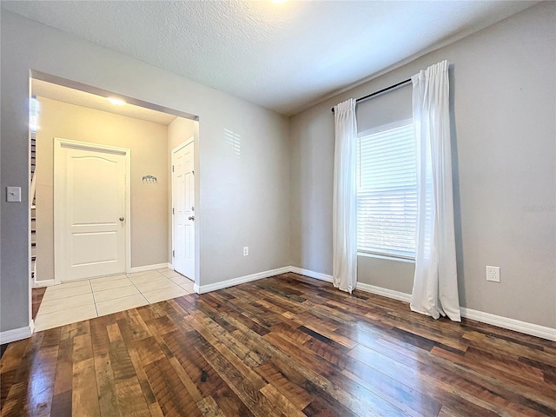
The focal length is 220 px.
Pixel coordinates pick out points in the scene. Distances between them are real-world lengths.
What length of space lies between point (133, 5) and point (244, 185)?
2134 millimetres

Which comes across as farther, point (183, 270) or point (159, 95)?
point (183, 270)

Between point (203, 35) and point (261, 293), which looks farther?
point (261, 293)

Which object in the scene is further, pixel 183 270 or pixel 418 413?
pixel 183 270

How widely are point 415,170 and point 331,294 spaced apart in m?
1.71

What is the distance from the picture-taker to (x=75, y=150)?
3455 mm

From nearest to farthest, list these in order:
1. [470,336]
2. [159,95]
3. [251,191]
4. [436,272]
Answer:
1. [470,336]
2. [436,272]
3. [159,95]
4. [251,191]

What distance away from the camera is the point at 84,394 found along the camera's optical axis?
49.1 inches

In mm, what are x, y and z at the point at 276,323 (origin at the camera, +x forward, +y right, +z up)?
(2043, -12, -1048)

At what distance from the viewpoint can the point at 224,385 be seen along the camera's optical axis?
1311 mm

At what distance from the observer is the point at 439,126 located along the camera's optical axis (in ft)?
7.09

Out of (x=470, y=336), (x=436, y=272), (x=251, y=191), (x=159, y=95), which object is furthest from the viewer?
(x=251, y=191)

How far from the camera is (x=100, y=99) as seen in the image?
3.24 m

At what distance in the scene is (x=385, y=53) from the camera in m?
2.33

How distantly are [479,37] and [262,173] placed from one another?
9.12 feet

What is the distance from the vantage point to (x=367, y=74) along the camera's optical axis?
2.70 m

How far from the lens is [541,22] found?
1.77m

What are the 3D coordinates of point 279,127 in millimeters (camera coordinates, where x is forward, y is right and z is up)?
(3816, 22, 1382)

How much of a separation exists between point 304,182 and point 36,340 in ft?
11.0

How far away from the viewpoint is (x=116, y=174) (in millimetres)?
3803

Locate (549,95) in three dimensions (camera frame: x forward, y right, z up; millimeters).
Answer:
(1740, 2105, 879)

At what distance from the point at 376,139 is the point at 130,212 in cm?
405

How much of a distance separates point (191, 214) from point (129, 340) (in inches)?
76.4
